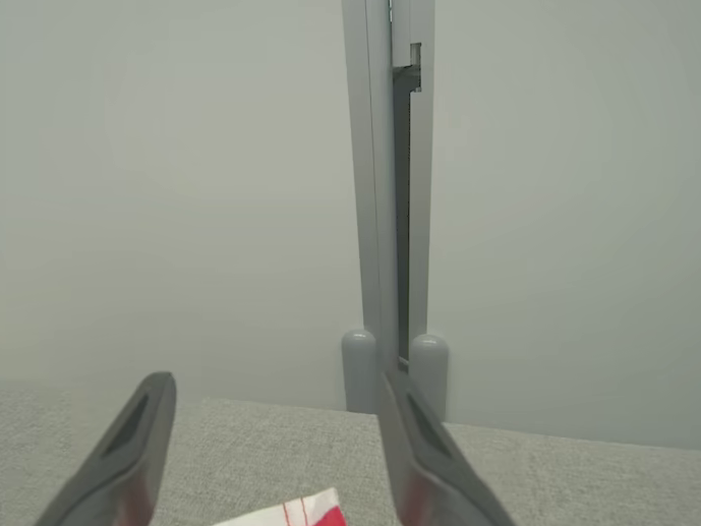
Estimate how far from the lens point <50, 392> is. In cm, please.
The depth is 27.2 cm.

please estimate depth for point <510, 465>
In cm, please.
It's about 20.7 cm away.

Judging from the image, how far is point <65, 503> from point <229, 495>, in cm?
Just about 13.2 cm.

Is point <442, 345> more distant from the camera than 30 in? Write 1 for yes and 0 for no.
0

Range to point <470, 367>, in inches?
21.2 in from the camera.

